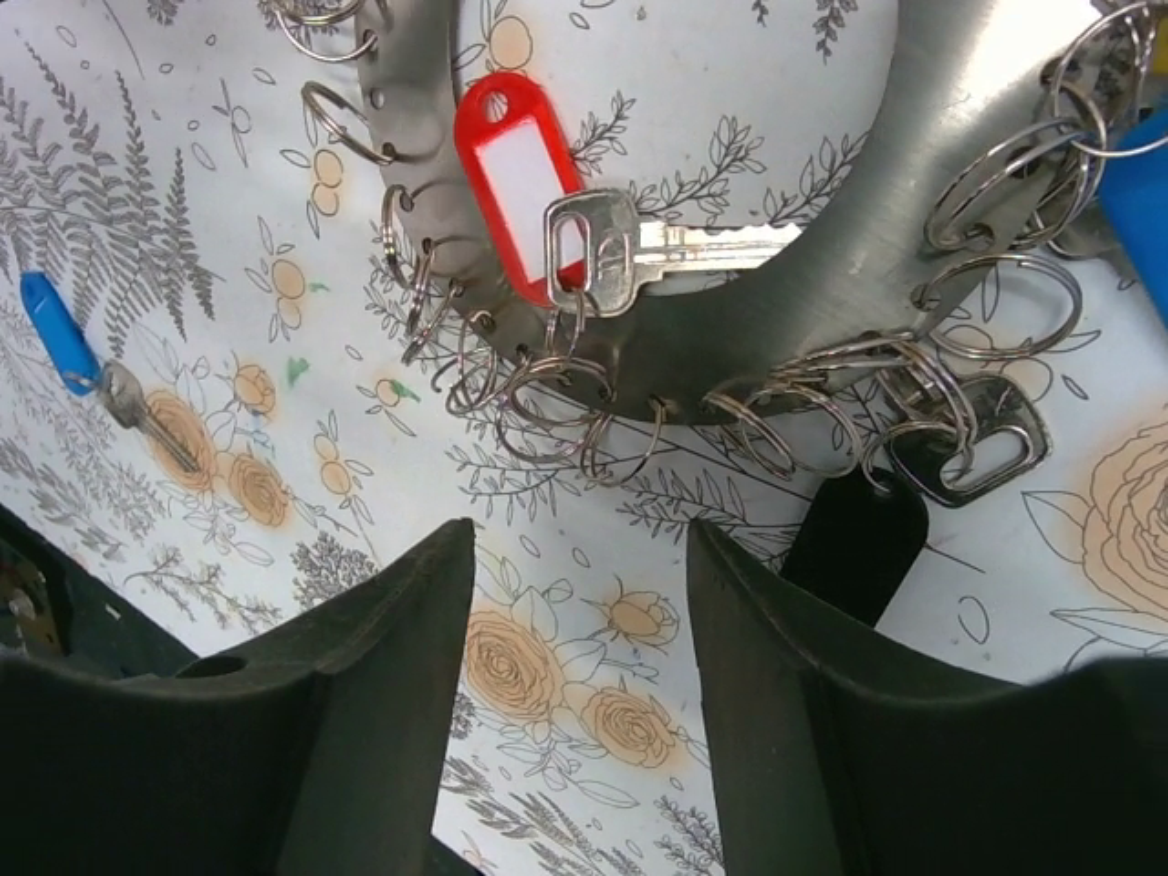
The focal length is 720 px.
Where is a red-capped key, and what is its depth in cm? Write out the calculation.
Pixel: (508, 137)
Edge pixels: (481, 206), (574, 169)
Size in the image = √((574 - 481)² + (206 - 169)²) = 100 px
Actual size ≈ 2.1 cm
Distance = focal length · actual size / size in the image = 720 · 2.1 / 100 = 15.1 cm
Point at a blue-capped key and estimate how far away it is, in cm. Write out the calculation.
Pixel: (59, 329)
Edge pixels: (26, 272), (91, 390)
Size in the image = √((91 - 26)² + (390 - 272)²) = 135 px
Actual size ≈ 5.0 cm
Distance = focal length · actual size / size in the image = 720 · 5.0 / 135 = 26.7 cm
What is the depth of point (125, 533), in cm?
30.7
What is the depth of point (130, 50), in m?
0.196
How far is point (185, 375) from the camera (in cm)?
24.1
